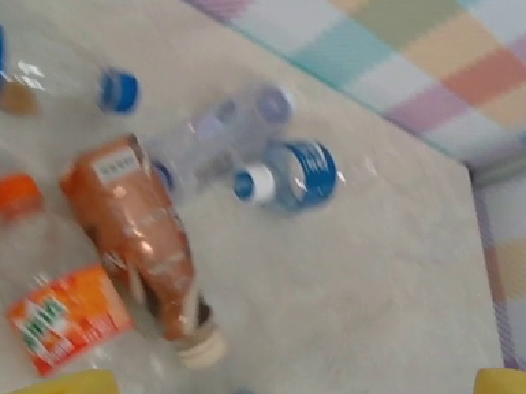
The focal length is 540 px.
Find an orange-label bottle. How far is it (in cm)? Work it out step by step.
Location: (75, 312)
Endpoints: (50, 282), (86, 348)
Span in pixels = sqrt((86 - 50)^2 + (348 - 282)^2) = 75 px
Physical span: about 4.0 cm
Distance = focal length * physical span / span in pixels = 540 * 4.0 / 75 = 28.8 cm
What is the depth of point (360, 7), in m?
0.553
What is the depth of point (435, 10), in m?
0.560
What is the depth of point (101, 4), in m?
0.439
